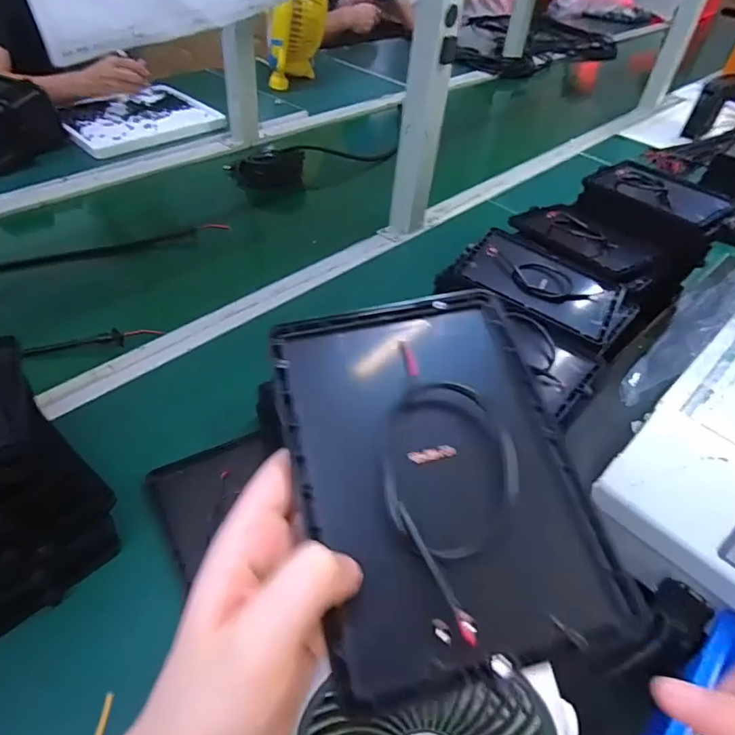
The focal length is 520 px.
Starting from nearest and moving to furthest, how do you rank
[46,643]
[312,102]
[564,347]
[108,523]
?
[108,523], [564,347], [46,643], [312,102]

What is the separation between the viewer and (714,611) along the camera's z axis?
358 mm

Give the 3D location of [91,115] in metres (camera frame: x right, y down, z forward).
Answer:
(-0.579, -0.528, 1.076)

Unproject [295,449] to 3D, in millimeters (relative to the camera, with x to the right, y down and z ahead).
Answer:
(-30, 35, 218)

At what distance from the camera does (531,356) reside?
1.593ft

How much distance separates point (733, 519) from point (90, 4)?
580mm

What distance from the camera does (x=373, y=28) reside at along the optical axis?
188.5cm

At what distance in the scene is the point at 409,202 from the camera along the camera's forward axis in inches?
32.00

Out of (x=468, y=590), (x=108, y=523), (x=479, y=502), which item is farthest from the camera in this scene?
(x=108, y=523)

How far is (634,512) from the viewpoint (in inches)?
13.79

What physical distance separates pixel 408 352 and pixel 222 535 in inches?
4.53

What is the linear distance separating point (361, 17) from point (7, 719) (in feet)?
6.959

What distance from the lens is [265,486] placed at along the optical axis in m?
0.207

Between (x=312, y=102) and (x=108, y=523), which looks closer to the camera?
(x=108, y=523)

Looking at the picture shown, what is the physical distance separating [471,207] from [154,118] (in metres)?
0.684

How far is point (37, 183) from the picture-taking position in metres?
0.880

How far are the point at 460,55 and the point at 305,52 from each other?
63.3 cm

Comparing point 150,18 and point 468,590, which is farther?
point 150,18

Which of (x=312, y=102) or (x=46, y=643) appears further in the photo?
(x=312, y=102)

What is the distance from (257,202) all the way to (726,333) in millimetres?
826

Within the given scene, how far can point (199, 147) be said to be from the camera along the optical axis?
1.116 meters

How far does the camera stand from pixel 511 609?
19.6cm

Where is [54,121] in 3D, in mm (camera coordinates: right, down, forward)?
(-573, -450, 938)
